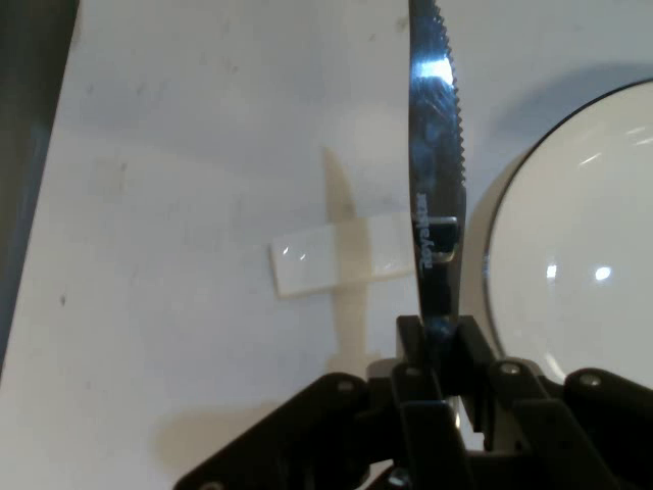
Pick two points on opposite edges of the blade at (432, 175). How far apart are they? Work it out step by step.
True size ≈ 1.3 cm
Edges: (409, 176), (462, 174)
Size in pixels = sqrt((462 - 409)^2 + (176 - 174)^2) = 53 px
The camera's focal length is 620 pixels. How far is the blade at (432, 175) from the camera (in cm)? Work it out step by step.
Depth = focal length * true size / size in pixels = 620 * 1.3 / 53 = 15.2 cm
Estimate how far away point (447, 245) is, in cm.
15.9
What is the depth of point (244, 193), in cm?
33.0
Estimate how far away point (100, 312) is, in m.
0.328
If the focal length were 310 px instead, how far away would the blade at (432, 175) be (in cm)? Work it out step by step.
Depth = focal length * true size / size in pixels = 310 * 1.3 / 53 = 7.6 cm
